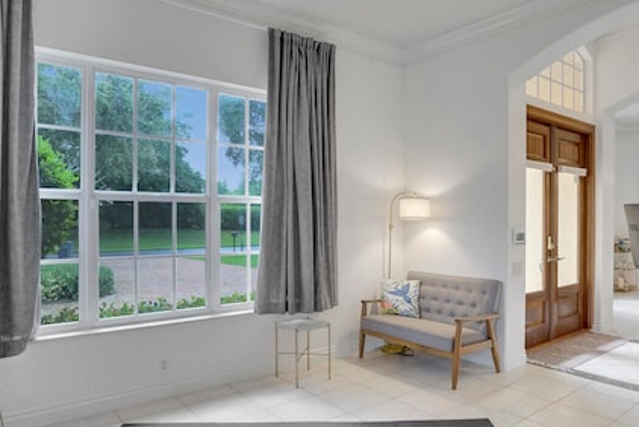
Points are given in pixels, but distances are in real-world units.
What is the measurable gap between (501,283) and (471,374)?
33.5 inches

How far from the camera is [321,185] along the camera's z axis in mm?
4334

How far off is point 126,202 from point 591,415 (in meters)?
3.72

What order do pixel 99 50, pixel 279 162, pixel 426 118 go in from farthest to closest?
1. pixel 426 118
2. pixel 279 162
3. pixel 99 50

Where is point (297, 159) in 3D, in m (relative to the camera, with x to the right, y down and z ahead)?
(-0.18, -0.47, 4.22)

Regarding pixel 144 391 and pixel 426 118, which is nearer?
pixel 144 391

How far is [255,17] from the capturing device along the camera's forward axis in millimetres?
4130

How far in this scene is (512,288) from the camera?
164 inches

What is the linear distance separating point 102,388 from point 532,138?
4.41 meters

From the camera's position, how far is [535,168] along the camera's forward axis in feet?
15.5

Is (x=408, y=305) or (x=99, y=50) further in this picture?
(x=408, y=305)

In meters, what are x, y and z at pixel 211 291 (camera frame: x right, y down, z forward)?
(-0.89, 0.65, 4.06)

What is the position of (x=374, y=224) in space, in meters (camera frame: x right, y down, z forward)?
(0.59, 0.12, 4.89)

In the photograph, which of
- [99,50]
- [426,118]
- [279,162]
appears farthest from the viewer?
[426,118]

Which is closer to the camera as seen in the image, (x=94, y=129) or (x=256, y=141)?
(x=94, y=129)

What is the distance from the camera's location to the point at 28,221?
3.20 meters

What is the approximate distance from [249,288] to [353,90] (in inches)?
85.7

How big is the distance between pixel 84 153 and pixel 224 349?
1.83 meters

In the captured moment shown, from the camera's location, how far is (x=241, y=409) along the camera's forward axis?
347cm

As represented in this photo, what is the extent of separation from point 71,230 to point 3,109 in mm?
880

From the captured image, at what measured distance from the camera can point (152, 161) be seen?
3847 millimetres

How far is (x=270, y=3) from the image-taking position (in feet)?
13.4

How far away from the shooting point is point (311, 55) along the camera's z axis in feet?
14.2
